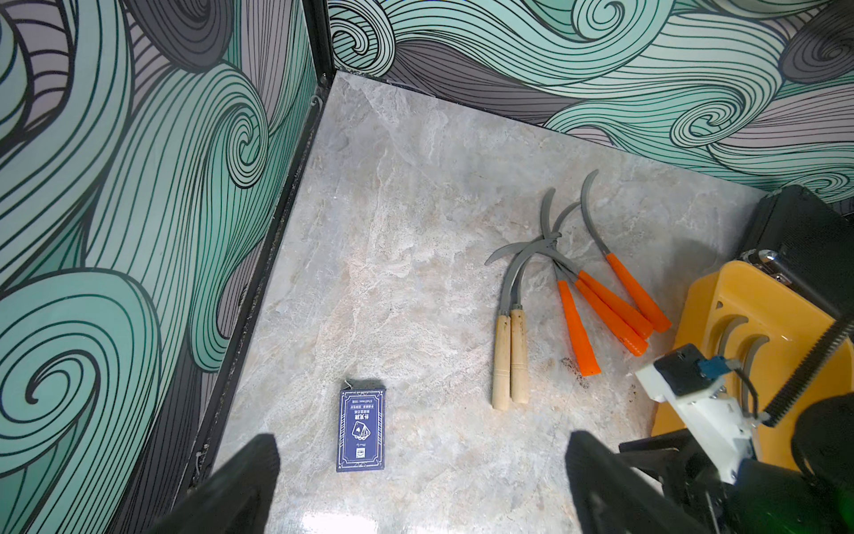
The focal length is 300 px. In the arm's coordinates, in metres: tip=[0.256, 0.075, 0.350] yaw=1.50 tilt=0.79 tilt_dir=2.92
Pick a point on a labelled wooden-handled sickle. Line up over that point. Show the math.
Labelled wooden-handled sickle: pixel (520, 382)
Where the gripper would land: (385, 389)
Error right in the image: about 0.191 m
Error up in the image: about 0.008 m
Image right, in the arm's axes = (cos(yaw), sin(yaw)) = (cos(1.50), sin(1.50)) = (0.071, 0.997)
Image up, in the arm's axes = (-sin(yaw), cos(yaw)) = (-0.997, 0.071)
Move = error right * image right + error up * image up = 0.191 * (0.071, 0.997) + 0.008 * (-0.997, 0.071) = (0.006, 0.191) m
New position = tip + move = (0.256, 0.075) + (0.006, 0.191) = (0.262, 0.266) m
Distance to move = sqrt(0.006^2 + 0.191^2) = 0.191 m
Lined up to begin with (within 0.02 m)? 0.191 >= 0.02, so no
